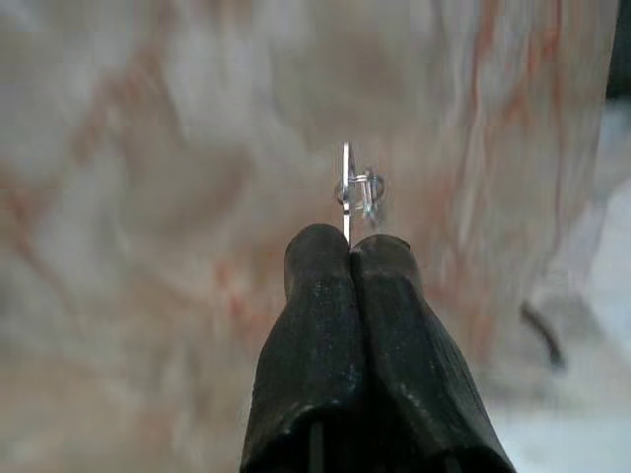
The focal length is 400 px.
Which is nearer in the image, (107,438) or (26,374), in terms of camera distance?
(26,374)

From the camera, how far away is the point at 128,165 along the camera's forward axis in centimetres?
16.9

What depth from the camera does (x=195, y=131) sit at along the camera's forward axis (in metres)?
0.183

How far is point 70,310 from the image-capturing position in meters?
0.176

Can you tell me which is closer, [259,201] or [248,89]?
[248,89]

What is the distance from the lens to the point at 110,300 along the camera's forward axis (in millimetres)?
186

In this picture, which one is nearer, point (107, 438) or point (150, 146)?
point (150, 146)

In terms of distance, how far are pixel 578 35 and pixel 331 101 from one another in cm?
36.2

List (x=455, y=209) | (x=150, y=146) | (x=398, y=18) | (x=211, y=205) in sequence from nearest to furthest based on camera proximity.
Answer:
(x=150, y=146) < (x=211, y=205) < (x=398, y=18) < (x=455, y=209)

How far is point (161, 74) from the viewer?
165mm

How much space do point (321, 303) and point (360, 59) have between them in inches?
8.05

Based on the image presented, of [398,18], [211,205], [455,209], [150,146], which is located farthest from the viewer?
[455,209]

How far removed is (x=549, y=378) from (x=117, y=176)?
0.895m

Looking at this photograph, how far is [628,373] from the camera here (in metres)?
0.766

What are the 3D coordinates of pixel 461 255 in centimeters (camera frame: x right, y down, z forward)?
(15.5, 1.8, 41.8)

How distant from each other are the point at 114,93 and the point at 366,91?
5.73 inches

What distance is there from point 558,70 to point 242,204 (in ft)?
1.296

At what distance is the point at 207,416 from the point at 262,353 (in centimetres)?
21.8

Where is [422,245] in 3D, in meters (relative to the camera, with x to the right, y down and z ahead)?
(0.096, 0.007, 0.357)

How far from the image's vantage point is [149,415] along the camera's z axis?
8.80 inches

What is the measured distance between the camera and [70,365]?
0.184 metres

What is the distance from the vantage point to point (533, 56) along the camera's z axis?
1.219ft

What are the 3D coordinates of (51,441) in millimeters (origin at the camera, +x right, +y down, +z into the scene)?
(-126, 97, 192)
